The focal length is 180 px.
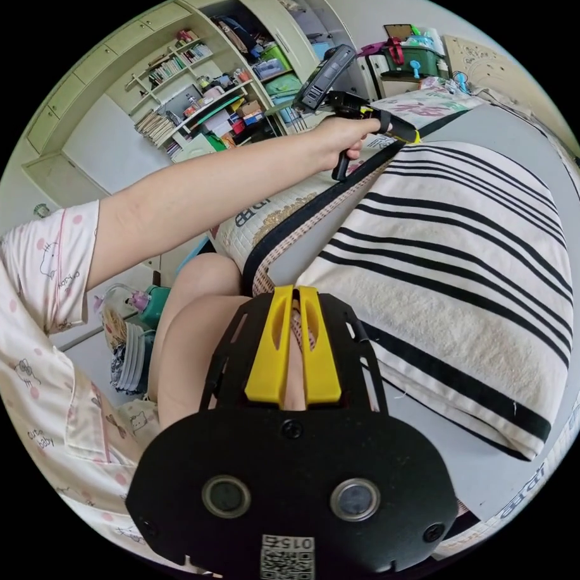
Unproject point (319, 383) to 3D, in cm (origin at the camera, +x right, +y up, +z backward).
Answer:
(1.1, -3.5, -6.2)

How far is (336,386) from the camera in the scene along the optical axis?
60 mm

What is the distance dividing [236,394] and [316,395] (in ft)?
0.097

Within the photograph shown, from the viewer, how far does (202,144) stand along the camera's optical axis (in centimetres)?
142.8

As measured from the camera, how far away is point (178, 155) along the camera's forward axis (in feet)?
4.531

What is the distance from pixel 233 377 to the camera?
0.064 m

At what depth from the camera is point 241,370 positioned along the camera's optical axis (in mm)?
67

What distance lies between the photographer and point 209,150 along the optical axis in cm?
150.7

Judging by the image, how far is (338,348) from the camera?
0.246ft

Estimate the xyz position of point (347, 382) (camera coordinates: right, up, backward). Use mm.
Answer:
(22, -36, -61)

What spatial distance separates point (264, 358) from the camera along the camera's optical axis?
7.2 centimetres

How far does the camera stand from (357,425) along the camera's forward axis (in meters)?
0.043

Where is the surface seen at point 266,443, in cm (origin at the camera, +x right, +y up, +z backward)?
(-0.7, -4.4, -4.0)

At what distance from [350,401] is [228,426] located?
0.043 m
